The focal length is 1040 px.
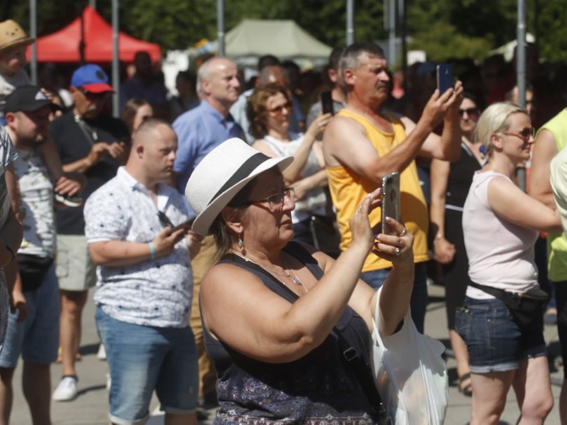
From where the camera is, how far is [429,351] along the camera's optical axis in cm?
329

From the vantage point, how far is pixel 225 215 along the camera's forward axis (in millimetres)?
3250

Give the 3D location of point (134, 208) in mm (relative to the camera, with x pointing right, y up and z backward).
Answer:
(-732, 21, -5101)

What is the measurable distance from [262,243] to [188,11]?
3254 centimetres

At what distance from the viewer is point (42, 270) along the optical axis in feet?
18.7

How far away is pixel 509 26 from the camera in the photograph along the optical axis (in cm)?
4227

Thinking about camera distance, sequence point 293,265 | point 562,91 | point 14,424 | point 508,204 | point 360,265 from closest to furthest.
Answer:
1. point 360,265
2. point 293,265
3. point 508,204
4. point 14,424
5. point 562,91

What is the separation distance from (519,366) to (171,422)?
1.73 m

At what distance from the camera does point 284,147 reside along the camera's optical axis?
268 inches

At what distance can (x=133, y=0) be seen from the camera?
38.5m

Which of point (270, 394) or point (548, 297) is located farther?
point (548, 297)

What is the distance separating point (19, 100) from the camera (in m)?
5.81

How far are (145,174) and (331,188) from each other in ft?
3.61

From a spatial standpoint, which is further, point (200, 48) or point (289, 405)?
point (200, 48)

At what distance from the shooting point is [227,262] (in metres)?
3.21

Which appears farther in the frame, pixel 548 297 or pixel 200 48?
pixel 200 48

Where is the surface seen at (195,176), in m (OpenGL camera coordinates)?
(-0.27, 0.11, -3.23)

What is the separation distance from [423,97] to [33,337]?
564 centimetres

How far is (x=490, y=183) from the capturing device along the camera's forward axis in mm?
4955

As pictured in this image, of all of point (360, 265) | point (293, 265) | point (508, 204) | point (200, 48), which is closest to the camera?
point (360, 265)

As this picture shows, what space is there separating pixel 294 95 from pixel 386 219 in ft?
27.1

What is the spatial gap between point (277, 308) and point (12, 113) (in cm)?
333

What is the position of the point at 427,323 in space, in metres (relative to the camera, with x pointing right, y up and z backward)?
(1.27, -0.98, -9.09)
